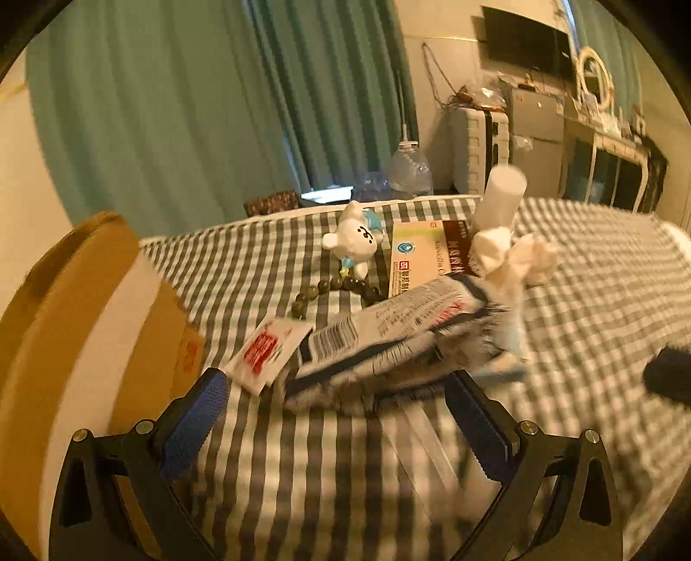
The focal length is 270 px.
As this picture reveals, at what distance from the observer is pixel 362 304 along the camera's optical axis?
22.9cm

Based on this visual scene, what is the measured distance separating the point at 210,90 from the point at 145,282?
1.226 metres

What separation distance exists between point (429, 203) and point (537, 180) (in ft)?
4.900

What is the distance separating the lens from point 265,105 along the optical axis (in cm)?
134.5

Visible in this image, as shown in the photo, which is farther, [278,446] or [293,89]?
[293,89]

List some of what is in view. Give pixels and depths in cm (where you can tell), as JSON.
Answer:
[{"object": "white cloth", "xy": [515, 254], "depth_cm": 17.8}, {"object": "medicine box", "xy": [419, 254], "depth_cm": 21.9}, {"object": "bead bracelet", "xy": [337, 285]}, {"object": "water bottle", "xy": [407, 168]}, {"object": "open cardboard box", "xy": [86, 345]}, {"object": "blurred printed wrapper", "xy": [388, 341]}]

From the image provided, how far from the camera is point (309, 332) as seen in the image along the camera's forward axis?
0.686 ft

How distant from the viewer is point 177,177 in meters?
0.752

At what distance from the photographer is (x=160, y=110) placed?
604 millimetres

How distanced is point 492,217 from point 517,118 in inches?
56.81

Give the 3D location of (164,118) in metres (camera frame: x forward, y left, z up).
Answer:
(0.631, 0.599, 0.614)

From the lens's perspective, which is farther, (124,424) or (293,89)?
(293,89)

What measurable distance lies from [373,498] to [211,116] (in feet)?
4.359

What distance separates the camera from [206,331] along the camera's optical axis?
0.801 feet

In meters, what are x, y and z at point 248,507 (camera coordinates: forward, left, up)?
(0.124, 0.056, -0.137)

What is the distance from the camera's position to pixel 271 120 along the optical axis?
4.690 feet

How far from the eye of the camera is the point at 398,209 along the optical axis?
0.302 metres

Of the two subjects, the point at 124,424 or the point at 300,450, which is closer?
the point at 124,424
